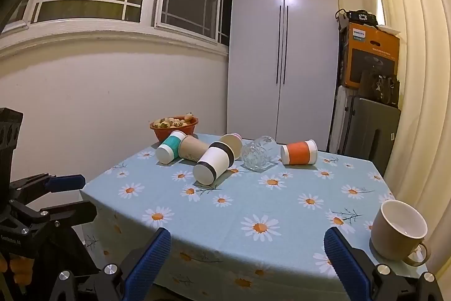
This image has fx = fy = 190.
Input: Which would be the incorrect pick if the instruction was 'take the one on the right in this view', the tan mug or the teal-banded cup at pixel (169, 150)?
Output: the teal-banded cup
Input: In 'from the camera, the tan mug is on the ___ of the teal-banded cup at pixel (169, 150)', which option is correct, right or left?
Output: right
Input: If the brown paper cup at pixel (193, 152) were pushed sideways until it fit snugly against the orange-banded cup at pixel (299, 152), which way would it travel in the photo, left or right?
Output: right
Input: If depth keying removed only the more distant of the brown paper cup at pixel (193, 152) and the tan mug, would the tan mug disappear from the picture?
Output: no
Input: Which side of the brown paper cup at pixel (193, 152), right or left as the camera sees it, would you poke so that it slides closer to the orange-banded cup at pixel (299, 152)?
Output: left
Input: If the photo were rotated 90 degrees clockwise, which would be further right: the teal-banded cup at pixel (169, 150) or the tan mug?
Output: the teal-banded cup
